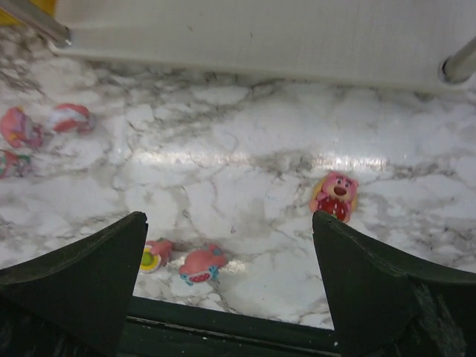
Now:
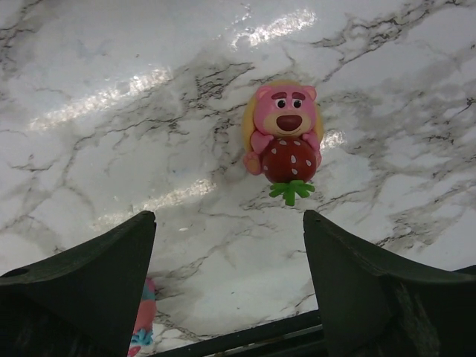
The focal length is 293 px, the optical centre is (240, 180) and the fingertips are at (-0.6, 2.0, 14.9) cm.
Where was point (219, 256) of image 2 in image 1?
[268, 257]
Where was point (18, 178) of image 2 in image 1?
[190, 167]
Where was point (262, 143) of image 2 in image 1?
[322, 196]
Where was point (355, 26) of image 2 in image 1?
[389, 164]
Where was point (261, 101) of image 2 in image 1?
[329, 178]
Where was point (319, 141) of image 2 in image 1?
[351, 210]
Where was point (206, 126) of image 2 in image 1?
[296, 181]
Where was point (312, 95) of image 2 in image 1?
[355, 185]
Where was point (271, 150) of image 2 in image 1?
[326, 199]
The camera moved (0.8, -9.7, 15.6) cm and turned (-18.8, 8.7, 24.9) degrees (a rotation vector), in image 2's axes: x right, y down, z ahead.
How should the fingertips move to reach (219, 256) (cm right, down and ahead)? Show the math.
Same point in image 1: (268, 257)
Lens distortion: small
Corrected for the turn = (268, 257) rotated by (18.8, -8.7, -24.9) degrees = (233, 153)
Shift in y = 153 - 256 = -103 px
Pixels from centre = 153 - 180 = -27 px
Depth = (focal length × move down - pixels from centre × move ahead) / shift = (293 × (-9.7) - (-27) × 15.6) / (-103) = (-2842.1 - (-421.2)) / (-103) = -2420.9 / (-103) = 23.5 cm
Right of the camera = (x - centre x) × depth / focal length = (219 - 240) × 23.5 / 293 = -1.7 cm
Down from the camera = (y - centre y) × depth / focal length = (256 - 180) × 23.5 / 293 = 6.1 cm
From the fingertips = (right, down, depth) - fingertips = (-1.7, 6.1, 23.5) - (-0.6, 2.0, 14.9) = (-1.1, 4.1, 8.6) cm
If I closed now, would that point be between the fingertips? no
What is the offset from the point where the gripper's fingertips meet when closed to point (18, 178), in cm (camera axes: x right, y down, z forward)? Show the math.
Same point in image 1: (190, 167)
Lens distortion: small
Corrected for the turn = (190, 167) rotated by (18.8, -8.7, -24.9) degrees = (116, 102)
Shift in x = 116 - 18 = 98 px
Pixels from centre = 116 - 240 = -124 px
Depth = (focal length × move right - pixels from centre × move ahead) / shift = (293 × 0.8 - (-124) × 15.6) / 98 = (234.4 - (-1934.4)) / 98 = 2168.8 / 98 = 22.1 cm
Right of the camera ≈ -17.0 cm
Down from the camera ≈ -0.1 cm
From the fingertips = (right, down, depth) - fingertips = (-17.0, -0.1, 22.1) - (-0.6, 2.0, 14.9) = (-16.4, -2.1, 7.2) cm
If I closed now, would that point be between the fingertips? no
